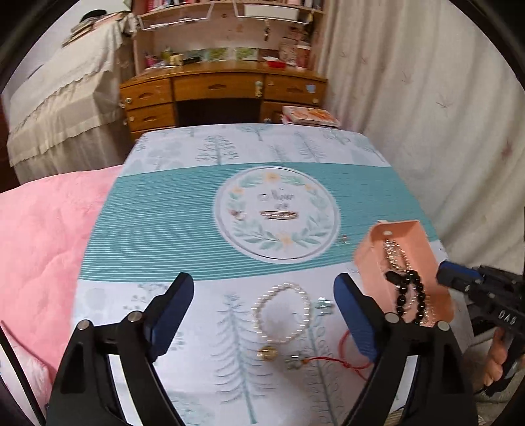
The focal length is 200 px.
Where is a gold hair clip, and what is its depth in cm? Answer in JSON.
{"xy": [279, 215], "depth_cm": 30.9}
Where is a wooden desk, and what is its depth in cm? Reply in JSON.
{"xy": [223, 92], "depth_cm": 90.6}
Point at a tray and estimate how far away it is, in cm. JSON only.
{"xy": [423, 242], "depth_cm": 24.8}
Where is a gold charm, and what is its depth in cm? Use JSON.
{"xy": [267, 354], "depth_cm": 18.6}
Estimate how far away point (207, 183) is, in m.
0.341
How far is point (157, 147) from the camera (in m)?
0.412
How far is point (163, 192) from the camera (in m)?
0.322
